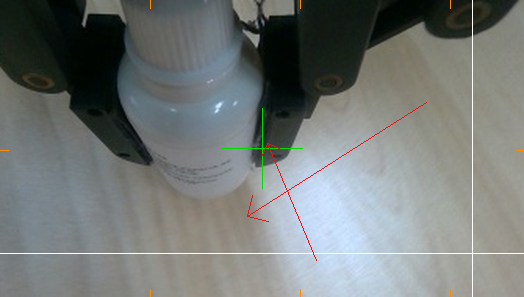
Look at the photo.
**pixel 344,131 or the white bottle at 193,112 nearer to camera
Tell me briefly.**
The closer one is the white bottle at 193,112.

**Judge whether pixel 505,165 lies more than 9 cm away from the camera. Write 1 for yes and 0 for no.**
1

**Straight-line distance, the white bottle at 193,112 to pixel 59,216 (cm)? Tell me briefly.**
I'd say 7.6 cm.

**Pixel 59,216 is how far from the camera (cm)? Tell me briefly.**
Its depth is about 11.2 cm.

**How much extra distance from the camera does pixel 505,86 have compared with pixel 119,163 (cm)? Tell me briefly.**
Pixel 505,86 is farther by 2.8 cm.

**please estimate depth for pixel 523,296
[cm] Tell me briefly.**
It's about 11.7 cm away.

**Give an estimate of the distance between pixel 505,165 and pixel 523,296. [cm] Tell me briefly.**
That's roughly 4.7 cm.

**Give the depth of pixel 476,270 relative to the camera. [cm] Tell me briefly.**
Roughly 11.8 cm.

